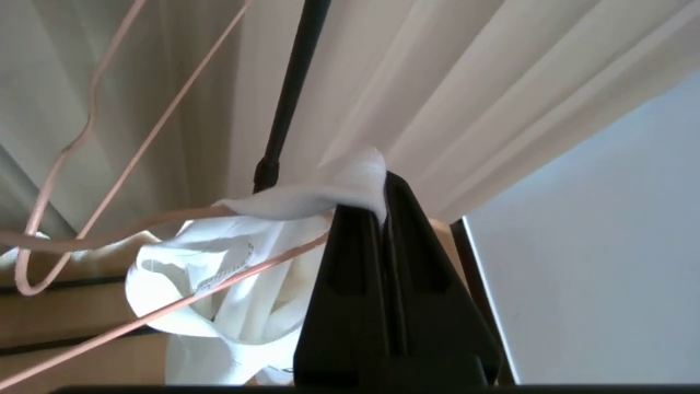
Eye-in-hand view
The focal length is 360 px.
When the spot at pixel x=597, y=159 and the spot at pixel x=98, y=90 are compared by camera distance, the farther is the spot at pixel x=597, y=159.
Seen from the camera, the spot at pixel x=491, y=131 lies at a depth of 85.0 cm.
The vector from the spot at pixel x=98, y=90 to the spot at pixel x=525, y=310 has a length of 128.5 cm.
Between the spot at pixel x=67, y=43 and the spot at pixel x=525, y=310, the one lying at greater depth is the spot at pixel x=525, y=310.
The distance from the camera to the spot at pixel x=39, y=324 comes out to 90.6 cm.
From the viewpoint of this photo, the spot at pixel x=645, y=20 is 58.7 cm away.
The spot at pixel x=491, y=131 and the spot at pixel x=67, y=43 sit about 83.3 cm from each other.
